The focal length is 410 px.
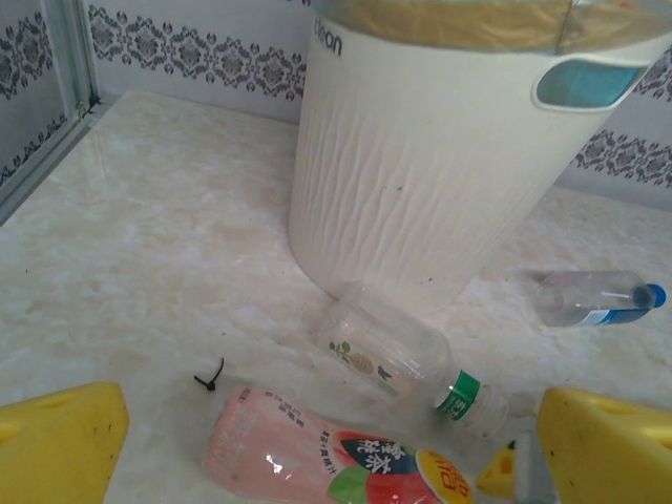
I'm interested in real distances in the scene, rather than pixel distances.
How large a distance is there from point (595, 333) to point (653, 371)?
67mm

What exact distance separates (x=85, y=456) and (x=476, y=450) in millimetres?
337

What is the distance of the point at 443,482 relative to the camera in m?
0.25

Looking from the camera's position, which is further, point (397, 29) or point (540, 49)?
point (397, 29)

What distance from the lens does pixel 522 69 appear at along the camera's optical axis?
22.4 cm

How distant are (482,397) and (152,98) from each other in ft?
1.95

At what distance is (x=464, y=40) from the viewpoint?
0.22 meters

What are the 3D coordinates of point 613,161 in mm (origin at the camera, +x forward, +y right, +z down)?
(690, 481, -159)

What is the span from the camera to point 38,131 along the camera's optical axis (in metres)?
0.54

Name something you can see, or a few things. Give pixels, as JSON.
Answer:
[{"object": "clear green-capped bottle", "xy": [394, 352]}, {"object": "small black cable tie", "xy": [211, 385]}]

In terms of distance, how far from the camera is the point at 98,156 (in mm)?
496

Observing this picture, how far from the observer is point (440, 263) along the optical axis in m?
0.35

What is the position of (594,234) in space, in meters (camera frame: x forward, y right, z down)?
(0.624, 0.405, -0.032)

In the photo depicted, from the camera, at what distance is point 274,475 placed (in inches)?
9.44

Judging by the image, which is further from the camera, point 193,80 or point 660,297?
point 193,80

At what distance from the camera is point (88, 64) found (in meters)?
0.58

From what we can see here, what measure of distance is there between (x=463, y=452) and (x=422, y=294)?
0.447 feet

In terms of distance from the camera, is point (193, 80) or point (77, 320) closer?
point (77, 320)
